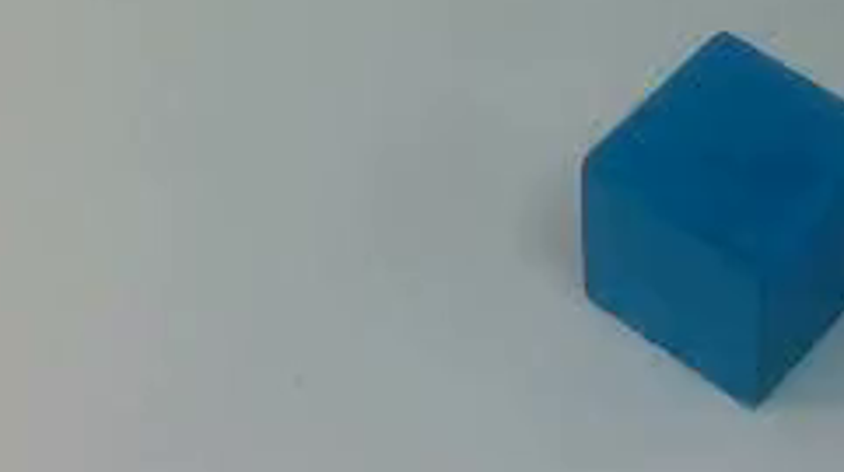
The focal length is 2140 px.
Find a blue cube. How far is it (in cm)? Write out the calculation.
Pixel: (737, 218)
Edges: (648, 337), (818, 89)
Size in pixels = sqrt((818 - 648)^2 + (337 - 89)^2) = 301 px
Physical size ≈ 6.6 cm
Depth = focal length * physical size / size in pixels = 2140 * 6.6 / 301 = 46.9 cm
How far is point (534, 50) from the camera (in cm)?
53.3
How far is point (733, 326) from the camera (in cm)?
44.6
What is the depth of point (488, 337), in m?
0.477
